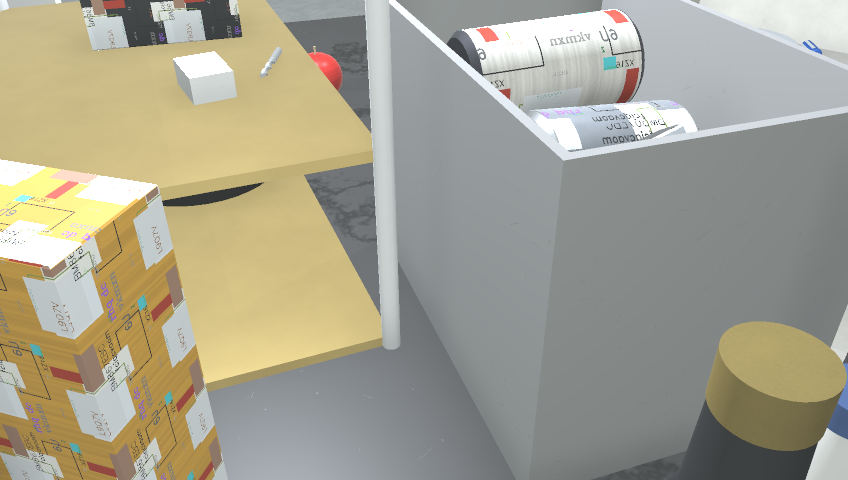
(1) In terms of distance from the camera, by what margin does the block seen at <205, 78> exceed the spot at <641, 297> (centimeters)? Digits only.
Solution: 14.3
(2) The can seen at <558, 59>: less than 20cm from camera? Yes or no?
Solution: No
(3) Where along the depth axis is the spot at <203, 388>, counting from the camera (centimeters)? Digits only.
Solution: 34.9
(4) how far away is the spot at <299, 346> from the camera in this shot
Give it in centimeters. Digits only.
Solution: 52.3
